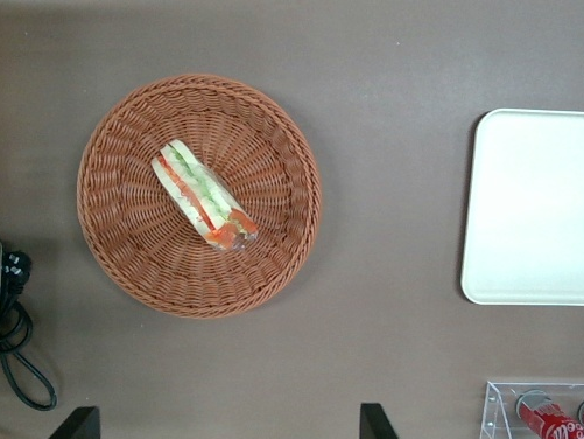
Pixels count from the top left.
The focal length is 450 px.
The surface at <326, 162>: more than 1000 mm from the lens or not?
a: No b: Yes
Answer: a
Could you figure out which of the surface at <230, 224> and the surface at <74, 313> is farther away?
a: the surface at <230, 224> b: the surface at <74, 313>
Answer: b
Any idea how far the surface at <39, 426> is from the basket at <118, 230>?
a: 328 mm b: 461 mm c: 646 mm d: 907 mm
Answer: a
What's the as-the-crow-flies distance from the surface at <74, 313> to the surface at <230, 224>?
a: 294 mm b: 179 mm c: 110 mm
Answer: a
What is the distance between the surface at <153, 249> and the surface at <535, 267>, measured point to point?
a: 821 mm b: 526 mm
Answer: b
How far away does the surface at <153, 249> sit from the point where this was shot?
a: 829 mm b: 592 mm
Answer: b
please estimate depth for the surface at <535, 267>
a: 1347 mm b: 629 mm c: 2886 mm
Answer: b
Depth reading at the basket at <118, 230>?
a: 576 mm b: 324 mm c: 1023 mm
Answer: a
